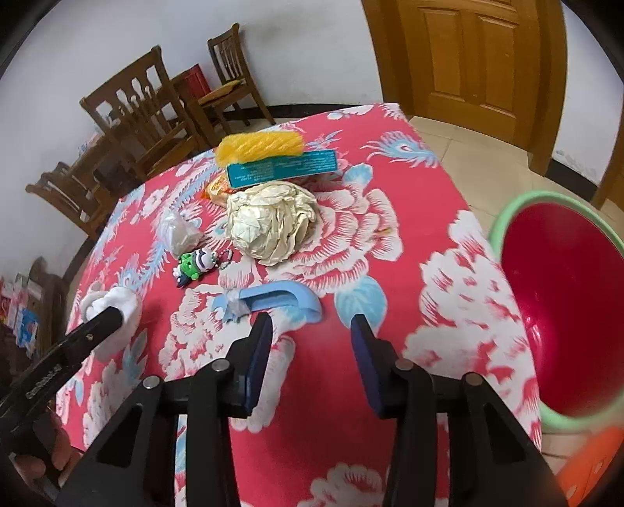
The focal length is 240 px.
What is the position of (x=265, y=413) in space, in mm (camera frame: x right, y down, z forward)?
(-27, 93, 121)

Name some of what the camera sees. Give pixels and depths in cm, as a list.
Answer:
- crumpled cream paper ball [269, 226]: 15.5 cm
- yellow brush [259, 146]: 14.4 cm
- teal box [281, 168]: 17.5 cm

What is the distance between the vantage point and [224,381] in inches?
2.53

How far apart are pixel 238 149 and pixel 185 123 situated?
113.4cm

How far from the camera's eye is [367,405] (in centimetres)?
11.0

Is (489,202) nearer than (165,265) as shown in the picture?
No

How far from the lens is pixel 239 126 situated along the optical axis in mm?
1884

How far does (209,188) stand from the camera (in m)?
0.24

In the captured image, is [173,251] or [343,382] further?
[173,251]

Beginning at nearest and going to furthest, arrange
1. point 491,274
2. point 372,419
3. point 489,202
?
point 372,419 < point 491,274 < point 489,202

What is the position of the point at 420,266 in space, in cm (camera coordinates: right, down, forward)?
(7.3, 0.6, 14.6)

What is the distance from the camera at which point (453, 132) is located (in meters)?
1.07

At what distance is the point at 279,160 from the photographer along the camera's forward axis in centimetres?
17.2

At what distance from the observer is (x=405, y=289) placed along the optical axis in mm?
141

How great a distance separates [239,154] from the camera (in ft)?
0.47

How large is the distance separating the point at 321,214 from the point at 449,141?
1277mm

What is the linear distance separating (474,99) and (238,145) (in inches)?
57.90

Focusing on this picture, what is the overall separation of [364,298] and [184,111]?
1231 millimetres
